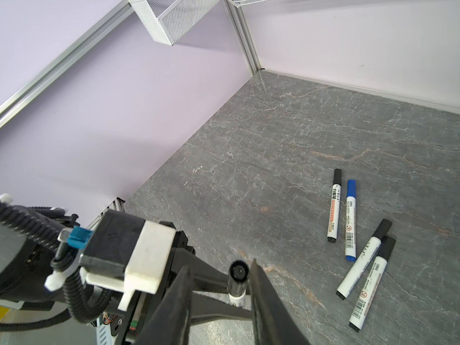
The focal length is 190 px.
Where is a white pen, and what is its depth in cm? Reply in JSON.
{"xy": [358, 316], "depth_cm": 26.7}
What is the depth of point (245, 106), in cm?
67.0
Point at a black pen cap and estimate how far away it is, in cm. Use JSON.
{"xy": [337, 176], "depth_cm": 38.4}
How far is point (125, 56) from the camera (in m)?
0.556
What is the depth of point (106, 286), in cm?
12.1
